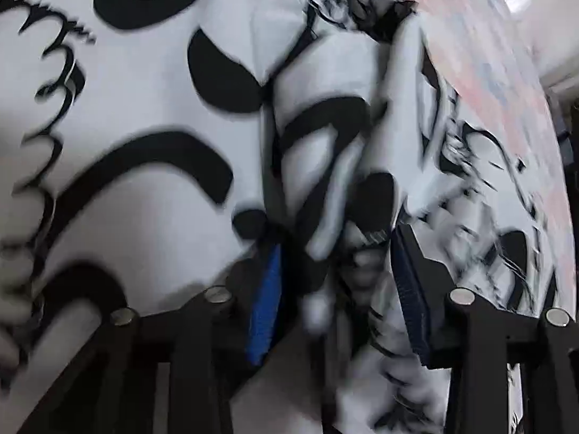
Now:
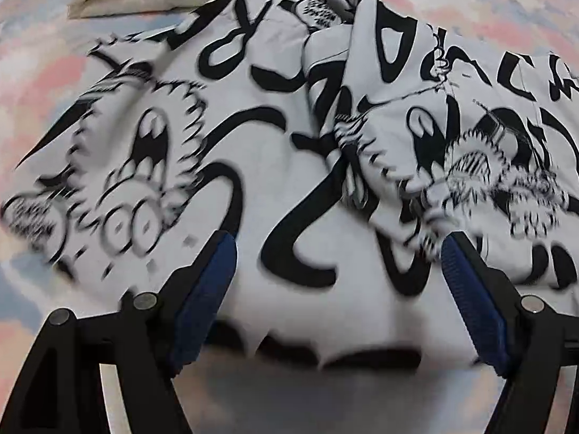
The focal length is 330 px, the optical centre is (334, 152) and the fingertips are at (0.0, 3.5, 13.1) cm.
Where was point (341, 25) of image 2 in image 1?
[351, 25]
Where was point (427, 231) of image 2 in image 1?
out of view
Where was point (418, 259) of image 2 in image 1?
out of view
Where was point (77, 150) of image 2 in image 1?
out of view
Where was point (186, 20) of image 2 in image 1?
out of view
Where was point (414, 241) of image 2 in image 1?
out of view
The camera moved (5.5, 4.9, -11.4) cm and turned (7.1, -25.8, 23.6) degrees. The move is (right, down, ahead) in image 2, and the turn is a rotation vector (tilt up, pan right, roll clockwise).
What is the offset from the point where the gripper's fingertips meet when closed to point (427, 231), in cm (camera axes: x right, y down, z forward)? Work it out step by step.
In image 1: out of view, so can't triangulate
Depth by eye ≈ 16.5 cm
Right of the camera ≈ 4.9 cm
Down from the camera ≈ 4.1 cm
From the fingertips = (right, down, depth) - fingertips = (4.9, 4.1, 16.5) - (0.0, 3.5, 13.1) = (4.9, 0.6, 3.4) cm
Between the fingers? no
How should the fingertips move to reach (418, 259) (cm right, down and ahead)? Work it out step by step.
In image 1: out of view, so can't triangulate
Depth by eye ≈ 16.7 cm
Right of the camera ≈ 4.6 cm
Down from the camera ≈ 5.8 cm
From the fingertips = (right, down, depth) - fingertips = (4.6, 5.8, 16.7) - (0.0, 3.5, 13.1) = (4.6, 2.3, 3.6) cm
Between the fingers? no
